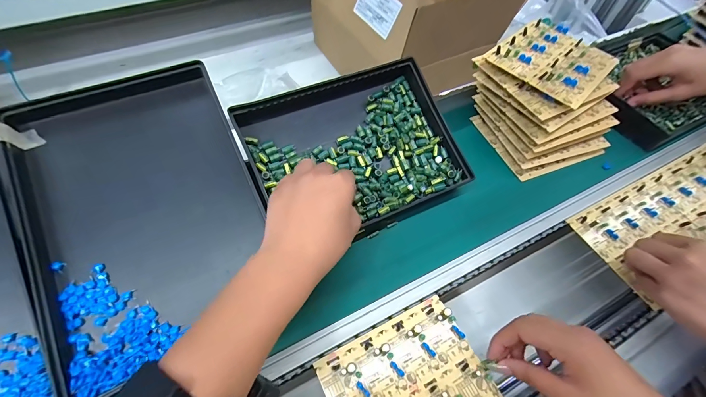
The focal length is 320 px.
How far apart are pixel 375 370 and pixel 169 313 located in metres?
0.193

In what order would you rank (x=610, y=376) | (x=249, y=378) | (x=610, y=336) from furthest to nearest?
(x=610, y=336) > (x=610, y=376) > (x=249, y=378)

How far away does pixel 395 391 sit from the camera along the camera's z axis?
0.279m

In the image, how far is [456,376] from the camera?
0.287 meters

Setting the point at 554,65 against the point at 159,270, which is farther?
the point at 554,65

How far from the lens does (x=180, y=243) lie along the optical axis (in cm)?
30.5

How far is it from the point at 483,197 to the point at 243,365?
0.325m

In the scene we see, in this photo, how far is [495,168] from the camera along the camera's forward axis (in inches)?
16.12

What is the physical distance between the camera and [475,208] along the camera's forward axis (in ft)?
1.279

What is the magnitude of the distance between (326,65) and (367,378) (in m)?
0.632

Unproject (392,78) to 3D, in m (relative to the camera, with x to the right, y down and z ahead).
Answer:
(0.051, -0.155, 0.408)

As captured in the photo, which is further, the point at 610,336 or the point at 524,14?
the point at 524,14

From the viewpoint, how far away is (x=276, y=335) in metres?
0.196

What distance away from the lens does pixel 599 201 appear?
0.400 m

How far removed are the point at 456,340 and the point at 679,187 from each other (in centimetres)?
38.0

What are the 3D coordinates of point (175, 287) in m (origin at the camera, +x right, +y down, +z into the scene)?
(-0.164, 0.082, 0.293)

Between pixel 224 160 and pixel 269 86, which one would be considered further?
pixel 269 86

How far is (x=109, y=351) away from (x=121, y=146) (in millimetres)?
193

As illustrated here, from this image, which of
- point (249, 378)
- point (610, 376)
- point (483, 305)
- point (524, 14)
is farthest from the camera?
point (524, 14)

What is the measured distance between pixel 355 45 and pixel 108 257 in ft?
1.609

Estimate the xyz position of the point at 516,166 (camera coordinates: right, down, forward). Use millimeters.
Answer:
(209, -41, 405)

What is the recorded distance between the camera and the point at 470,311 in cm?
42.1

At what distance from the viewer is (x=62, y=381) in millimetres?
245
